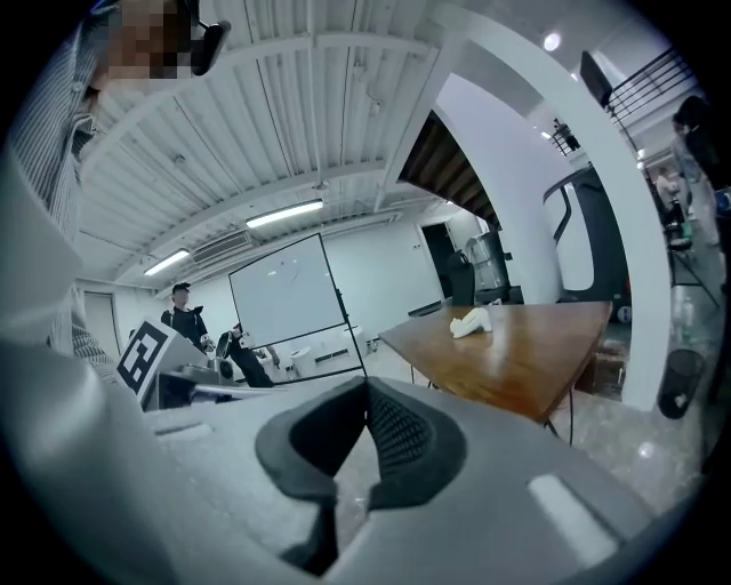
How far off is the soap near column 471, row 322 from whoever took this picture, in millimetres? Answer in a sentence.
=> The soap near column 471, row 322 lies at roughly 579 mm from the camera.
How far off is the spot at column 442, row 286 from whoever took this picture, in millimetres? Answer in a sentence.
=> The spot at column 442, row 286 lies at roughly 4009 mm from the camera.
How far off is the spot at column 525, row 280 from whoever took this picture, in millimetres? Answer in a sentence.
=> The spot at column 525, row 280 lies at roughly 1115 mm from the camera.
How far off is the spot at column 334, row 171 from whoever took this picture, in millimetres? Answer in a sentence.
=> The spot at column 334, row 171 lies at roughly 2172 mm from the camera.
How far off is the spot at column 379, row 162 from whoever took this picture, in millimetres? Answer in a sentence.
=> The spot at column 379, row 162 lies at roughly 2288 mm from the camera.
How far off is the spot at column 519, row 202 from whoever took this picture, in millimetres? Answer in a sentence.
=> The spot at column 519, row 202 lies at roughly 1108 mm from the camera.
